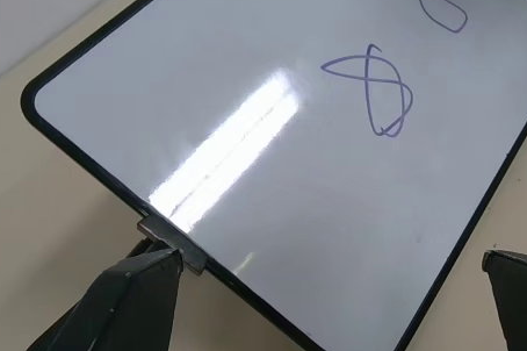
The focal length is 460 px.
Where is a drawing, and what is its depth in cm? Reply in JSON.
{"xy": [392, 130], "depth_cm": 23.1}
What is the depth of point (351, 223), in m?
0.21
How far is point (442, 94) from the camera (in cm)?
24.8
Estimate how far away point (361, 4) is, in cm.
24.6
